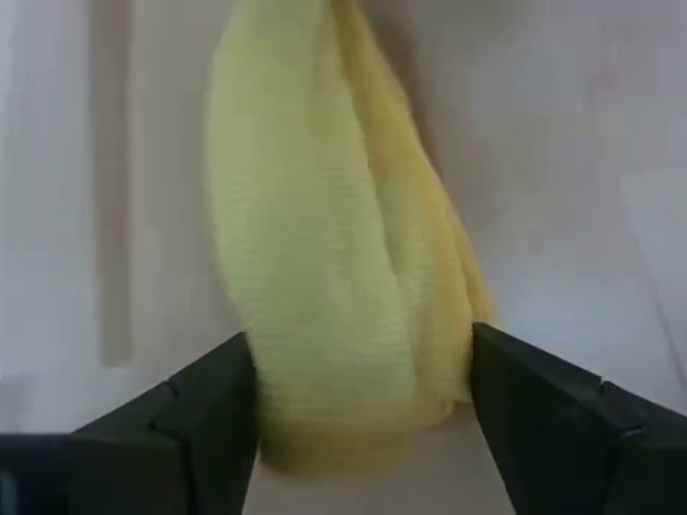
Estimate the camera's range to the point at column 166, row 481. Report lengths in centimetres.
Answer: ~5.1 cm
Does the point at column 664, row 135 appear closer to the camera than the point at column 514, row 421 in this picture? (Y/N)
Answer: N
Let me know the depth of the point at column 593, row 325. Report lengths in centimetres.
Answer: ~11.5 cm
